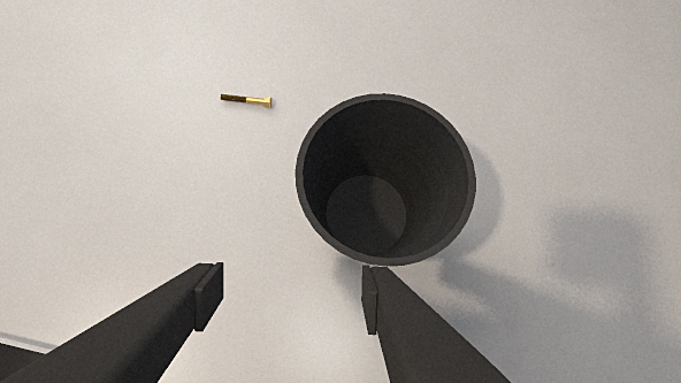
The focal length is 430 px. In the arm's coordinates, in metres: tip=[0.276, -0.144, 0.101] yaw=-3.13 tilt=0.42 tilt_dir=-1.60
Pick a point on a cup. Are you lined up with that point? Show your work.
Cup: at (385, 179)
Where the gripper would land: (302, 294)
Offset right in the image ≈ 0.046 m
Offset up in the image ≈ 0.063 m
Image right, in the arm's axes = (cos(yaw), sin(yaw)) = (cos(-3.13), sin(-3.13)) = (-1.000, -0.012)
Image up, in the arm's axes = (-sin(yaw), cos(yaw)) = (0.012, -1.000)
Move = offset right × image right + offset up × image up = 0.046 × (-1.000, -0.012) + 0.063 × (0.012, -1.000) = (-0.045, -0.064) m
Goal = tip + move = (0.276, -0.144) + (-0.045, -0.064) = (0.231, -0.208) m
Length of the move = √((-0.045)² + (-0.064)²) = 0.078 m
Lined up (within 0.02 m)? 0.078 ≥ 0.02, so no
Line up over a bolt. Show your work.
Bolt: at (247, 99)
Where the gripper would land: (302, 294)
Offset right in the image ≈ -0.037 m
Offset up in the image ≈ 0.112 m
Image right, in the arm's axes = (cos(yaw), sin(yaw)) = (cos(-3.13), sin(-3.13)) = (-1.000, -0.012)
Image up, in the arm's axes = (-sin(yaw), cos(yaw)) = (0.012, -1.000)
Move = offset right × image right + offset up × image up = -0.037 × (-1.000, -0.012) + 0.112 × (0.012, -1.000) = (0.038, -0.112) m
Goal = tip + move = (0.276, -0.144) + (0.038, -0.112) = (0.314, -0.256) m
Length of the move = √(0.038² + (-0.112)²) = 0.118 m
Lined up already (within 0.02 m)? 0.118 ≥ 0.02, so no
